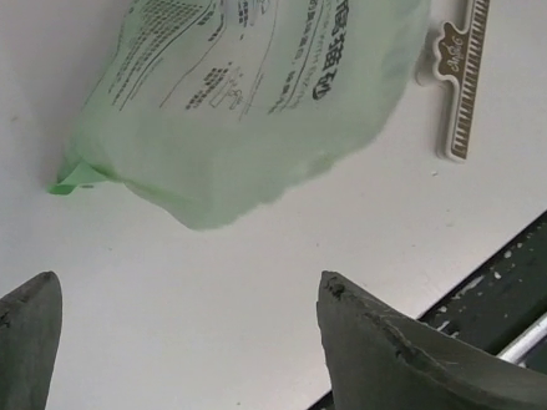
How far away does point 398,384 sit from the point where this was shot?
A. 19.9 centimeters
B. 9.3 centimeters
B
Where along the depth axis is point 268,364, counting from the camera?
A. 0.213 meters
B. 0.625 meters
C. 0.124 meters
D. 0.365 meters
D
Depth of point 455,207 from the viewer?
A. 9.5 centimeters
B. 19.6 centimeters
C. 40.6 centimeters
C
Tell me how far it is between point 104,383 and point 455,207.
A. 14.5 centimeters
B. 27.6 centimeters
B
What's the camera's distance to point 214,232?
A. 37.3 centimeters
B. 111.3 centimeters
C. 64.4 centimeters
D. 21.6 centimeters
A
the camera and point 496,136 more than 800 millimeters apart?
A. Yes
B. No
B
